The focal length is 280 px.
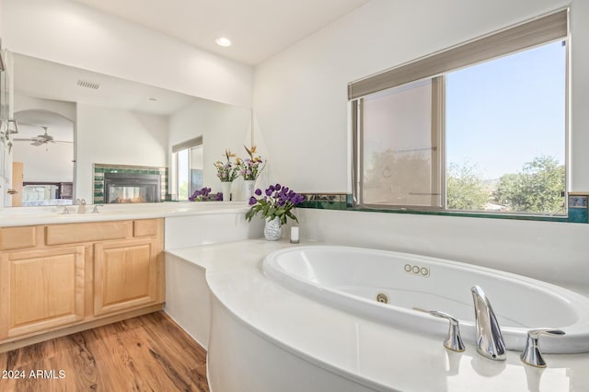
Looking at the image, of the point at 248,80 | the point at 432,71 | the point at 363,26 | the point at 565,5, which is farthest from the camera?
the point at 248,80

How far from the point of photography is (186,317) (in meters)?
1.91

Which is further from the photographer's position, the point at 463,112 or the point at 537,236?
the point at 463,112

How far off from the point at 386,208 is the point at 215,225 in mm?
1460

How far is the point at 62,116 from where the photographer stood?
2152mm

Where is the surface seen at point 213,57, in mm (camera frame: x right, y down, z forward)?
(-849, -1444, 2924)

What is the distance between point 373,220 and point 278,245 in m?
0.83

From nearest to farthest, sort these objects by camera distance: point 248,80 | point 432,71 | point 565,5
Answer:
point 565,5, point 432,71, point 248,80

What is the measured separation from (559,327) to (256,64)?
3.28 meters

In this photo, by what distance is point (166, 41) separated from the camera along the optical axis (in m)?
2.59

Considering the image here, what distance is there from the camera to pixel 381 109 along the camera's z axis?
2.21 m

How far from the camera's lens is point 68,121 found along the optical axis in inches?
85.4

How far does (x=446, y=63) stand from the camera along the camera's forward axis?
1.80 metres

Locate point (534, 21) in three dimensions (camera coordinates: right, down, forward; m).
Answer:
(1.26, -0.92, 1.48)

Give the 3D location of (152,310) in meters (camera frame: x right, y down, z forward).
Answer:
(-1.12, 0.90, 2.21)

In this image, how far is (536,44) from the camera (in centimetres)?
148

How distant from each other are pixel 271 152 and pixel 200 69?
1.09 meters

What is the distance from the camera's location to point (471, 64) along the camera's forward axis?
1.70 metres

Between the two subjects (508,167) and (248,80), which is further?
(248,80)

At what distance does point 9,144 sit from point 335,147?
2342mm

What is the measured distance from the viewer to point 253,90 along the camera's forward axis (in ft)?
10.7

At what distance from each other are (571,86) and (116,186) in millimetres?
3057

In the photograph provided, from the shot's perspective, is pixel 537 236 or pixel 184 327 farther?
pixel 184 327
